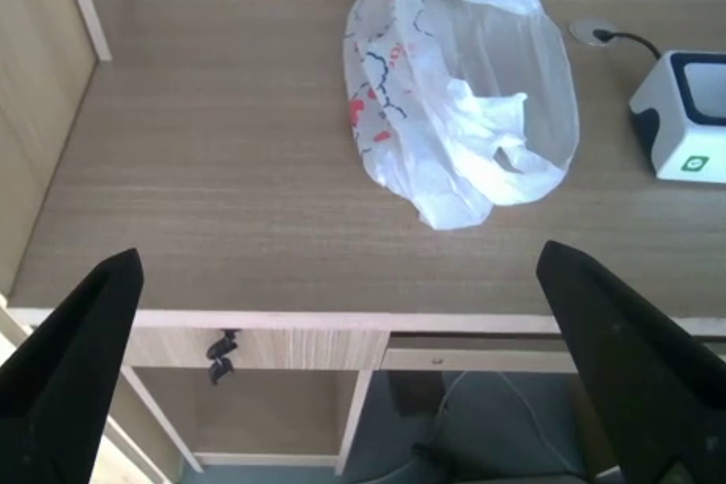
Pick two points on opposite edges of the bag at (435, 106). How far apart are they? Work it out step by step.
True span ≈ 20.9 cm
Opposite edges: (352, 117), (574, 90)
Span in the image = √((574 - 352)² + (117 - 90)²) = 224 px
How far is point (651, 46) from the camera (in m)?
0.58
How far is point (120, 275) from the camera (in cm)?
11.6
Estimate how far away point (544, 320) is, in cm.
40.6
